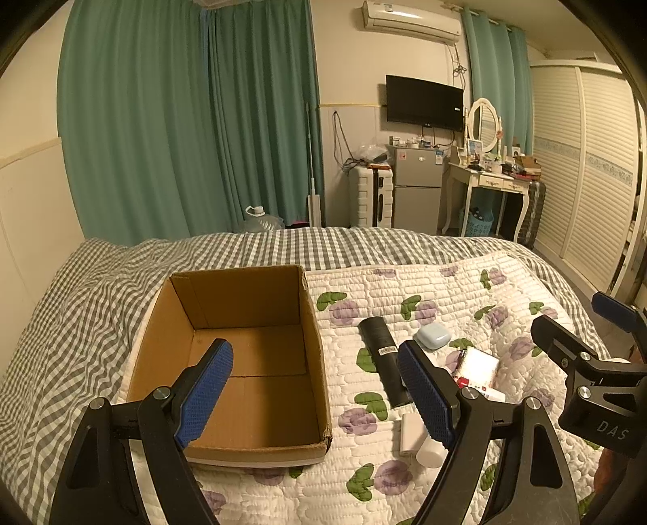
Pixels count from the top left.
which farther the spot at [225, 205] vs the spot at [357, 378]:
The spot at [225, 205]
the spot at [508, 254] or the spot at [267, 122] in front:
The spot at [508, 254]
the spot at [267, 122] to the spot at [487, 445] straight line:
233.3 cm
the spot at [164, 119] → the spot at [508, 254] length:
177.5 cm
